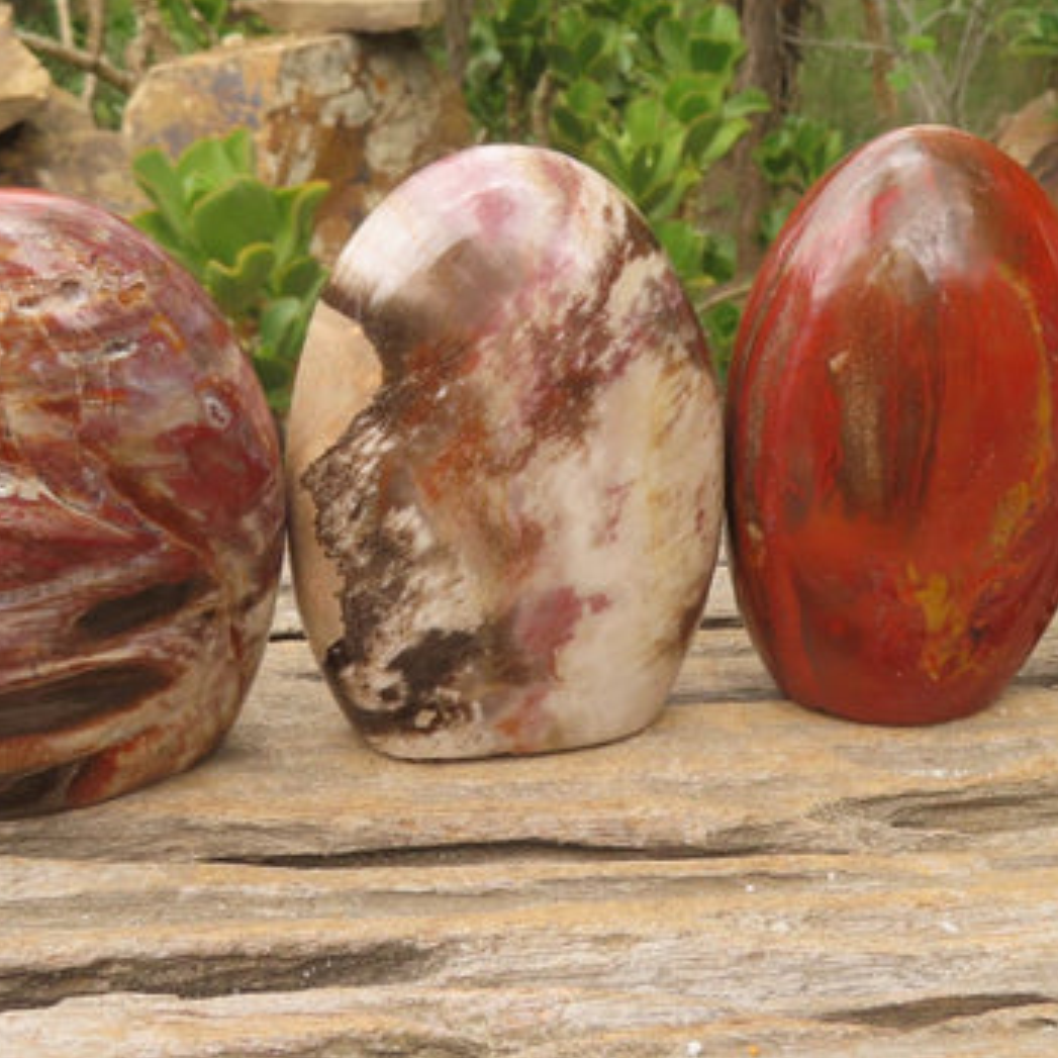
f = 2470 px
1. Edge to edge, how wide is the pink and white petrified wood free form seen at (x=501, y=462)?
88 millimetres
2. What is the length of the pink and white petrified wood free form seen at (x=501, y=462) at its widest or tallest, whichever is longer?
124 millimetres
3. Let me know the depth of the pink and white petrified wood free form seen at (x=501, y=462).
500 millimetres
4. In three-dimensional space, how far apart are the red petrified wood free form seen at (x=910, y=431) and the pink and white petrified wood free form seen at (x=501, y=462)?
83 millimetres
